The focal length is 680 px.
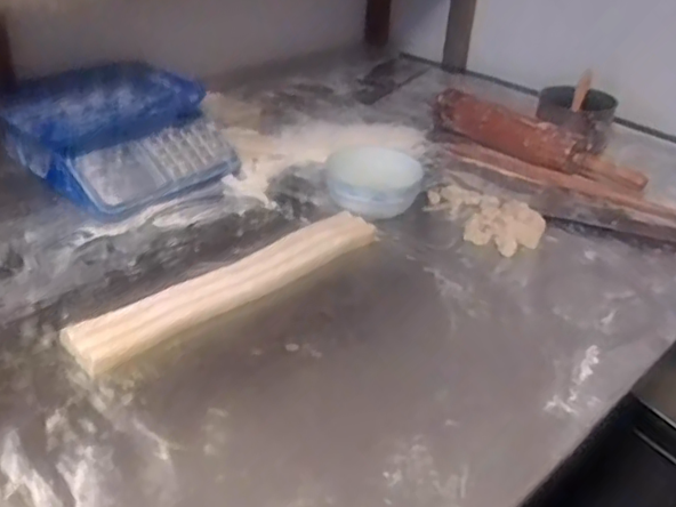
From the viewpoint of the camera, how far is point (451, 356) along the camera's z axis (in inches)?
31.55

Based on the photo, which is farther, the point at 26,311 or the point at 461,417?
the point at 26,311

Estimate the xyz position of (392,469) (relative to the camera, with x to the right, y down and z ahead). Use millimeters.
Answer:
(51, 205, 644)

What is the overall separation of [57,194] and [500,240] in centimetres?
67.3

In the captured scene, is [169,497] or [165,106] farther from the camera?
[165,106]

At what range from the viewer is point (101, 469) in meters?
0.625

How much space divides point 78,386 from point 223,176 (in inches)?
19.14

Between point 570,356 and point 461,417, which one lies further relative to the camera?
point 570,356

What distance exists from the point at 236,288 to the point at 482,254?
36.7 cm

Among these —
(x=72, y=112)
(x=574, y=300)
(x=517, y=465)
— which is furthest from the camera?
(x=72, y=112)

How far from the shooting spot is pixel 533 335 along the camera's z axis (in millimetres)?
843

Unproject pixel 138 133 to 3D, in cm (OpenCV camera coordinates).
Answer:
(-31.0, -18.8, 105.7)

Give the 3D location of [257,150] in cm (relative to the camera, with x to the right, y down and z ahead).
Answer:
(-14.4, -18.5, 121.6)

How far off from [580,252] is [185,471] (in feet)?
2.147

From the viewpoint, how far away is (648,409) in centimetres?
100.3

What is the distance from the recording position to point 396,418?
0.699 metres

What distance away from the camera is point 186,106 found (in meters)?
1.115

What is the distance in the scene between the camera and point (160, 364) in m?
0.740

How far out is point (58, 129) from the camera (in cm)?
100.1

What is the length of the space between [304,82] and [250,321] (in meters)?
0.843

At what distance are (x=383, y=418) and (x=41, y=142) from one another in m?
0.648

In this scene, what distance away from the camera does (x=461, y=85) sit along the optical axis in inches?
62.42

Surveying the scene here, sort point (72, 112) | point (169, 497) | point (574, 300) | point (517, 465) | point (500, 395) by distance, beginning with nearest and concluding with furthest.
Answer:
point (169, 497) < point (517, 465) < point (500, 395) < point (574, 300) < point (72, 112)
